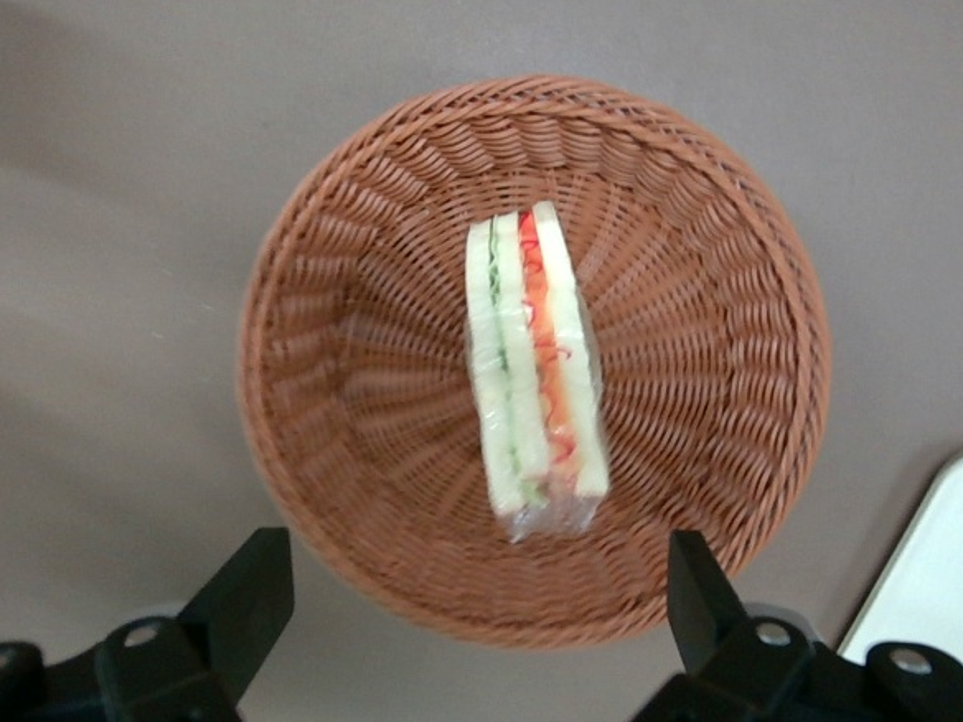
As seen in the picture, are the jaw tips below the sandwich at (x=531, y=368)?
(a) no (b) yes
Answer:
b
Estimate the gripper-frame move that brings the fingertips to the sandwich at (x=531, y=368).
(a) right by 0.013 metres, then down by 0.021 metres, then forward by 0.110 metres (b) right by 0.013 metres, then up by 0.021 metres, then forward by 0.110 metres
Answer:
b
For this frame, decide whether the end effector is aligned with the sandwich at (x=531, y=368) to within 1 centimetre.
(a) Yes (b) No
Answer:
b
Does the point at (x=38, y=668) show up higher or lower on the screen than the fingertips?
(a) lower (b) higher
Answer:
a
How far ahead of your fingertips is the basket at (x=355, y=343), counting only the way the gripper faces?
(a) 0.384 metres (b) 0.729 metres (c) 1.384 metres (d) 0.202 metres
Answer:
d
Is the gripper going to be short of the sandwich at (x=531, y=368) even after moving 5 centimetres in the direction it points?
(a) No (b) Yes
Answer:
b
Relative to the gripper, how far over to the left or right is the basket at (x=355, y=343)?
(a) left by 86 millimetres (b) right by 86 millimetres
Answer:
a
